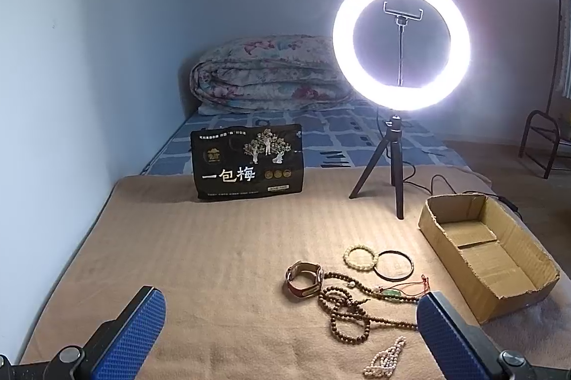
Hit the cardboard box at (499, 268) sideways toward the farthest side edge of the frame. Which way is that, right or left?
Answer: Left.
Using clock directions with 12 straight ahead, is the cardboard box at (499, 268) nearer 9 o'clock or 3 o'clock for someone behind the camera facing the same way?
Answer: 3 o'clock.
